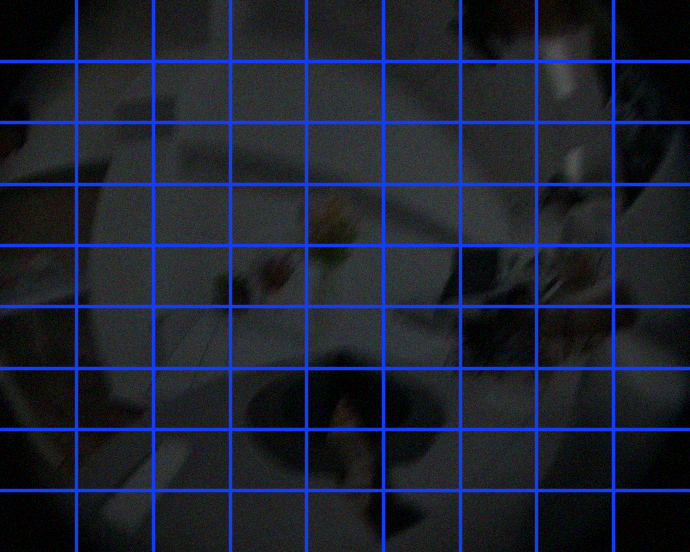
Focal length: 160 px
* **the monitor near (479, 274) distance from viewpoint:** 91.2 centimeters.
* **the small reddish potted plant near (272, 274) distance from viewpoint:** 63.3 centimeters.
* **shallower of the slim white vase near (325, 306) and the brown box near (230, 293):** The slim white vase.
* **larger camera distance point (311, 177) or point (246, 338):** Point (311, 177).
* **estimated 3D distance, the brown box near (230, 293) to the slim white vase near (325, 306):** 39.3 centimeters.
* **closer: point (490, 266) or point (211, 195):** Point (211, 195).
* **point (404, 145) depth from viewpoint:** 103.9 centimeters.
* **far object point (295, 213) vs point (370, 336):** Point (295, 213).
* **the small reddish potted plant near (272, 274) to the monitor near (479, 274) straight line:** 124.4 centimeters.
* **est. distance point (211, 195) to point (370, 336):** 102.2 centimeters.
